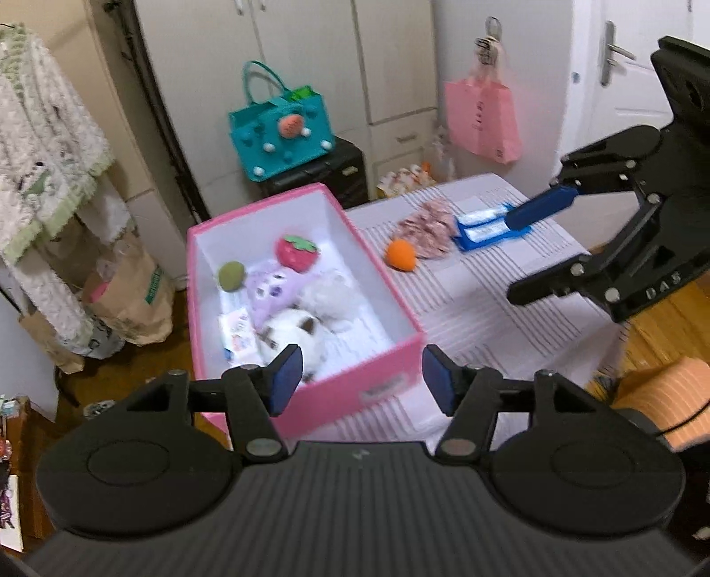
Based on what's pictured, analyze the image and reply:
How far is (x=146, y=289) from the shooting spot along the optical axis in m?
0.990

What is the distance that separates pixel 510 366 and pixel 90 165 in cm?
117.2

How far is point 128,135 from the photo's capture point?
0.884 m

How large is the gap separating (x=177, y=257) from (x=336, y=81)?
964 millimetres

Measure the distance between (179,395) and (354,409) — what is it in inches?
10.77

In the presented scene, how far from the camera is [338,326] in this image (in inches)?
16.38

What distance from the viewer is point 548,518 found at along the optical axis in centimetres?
3.6

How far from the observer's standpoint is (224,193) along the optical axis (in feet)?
3.661

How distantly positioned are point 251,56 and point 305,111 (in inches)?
11.28

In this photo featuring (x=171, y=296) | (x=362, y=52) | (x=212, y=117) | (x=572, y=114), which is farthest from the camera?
(x=171, y=296)

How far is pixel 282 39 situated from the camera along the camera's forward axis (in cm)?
86.1

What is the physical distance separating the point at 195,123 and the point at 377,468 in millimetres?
1132

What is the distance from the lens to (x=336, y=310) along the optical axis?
37.9 centimetres

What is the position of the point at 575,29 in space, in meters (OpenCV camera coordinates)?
(0.581, -0.654, 0.550)

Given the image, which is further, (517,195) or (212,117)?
(212,117)

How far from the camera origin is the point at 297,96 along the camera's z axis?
952mm

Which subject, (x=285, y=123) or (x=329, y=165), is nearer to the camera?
(x=285, y=123)

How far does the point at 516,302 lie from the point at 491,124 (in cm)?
101.7

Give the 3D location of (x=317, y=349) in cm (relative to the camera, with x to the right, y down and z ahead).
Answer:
(-4.4, 8.1, 34.8)

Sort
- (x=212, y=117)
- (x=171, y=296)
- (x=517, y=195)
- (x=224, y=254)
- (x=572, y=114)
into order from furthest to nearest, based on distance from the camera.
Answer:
(x=171, y=296) > (x=212, y=117) > (x=572, y=114) > (x=517, y=195) > (x=224, y=254)

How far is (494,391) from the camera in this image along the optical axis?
0.085m

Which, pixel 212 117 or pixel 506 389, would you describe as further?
pixel 212 117

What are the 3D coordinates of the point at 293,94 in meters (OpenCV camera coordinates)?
(-0.212, -0.586, 0.955)
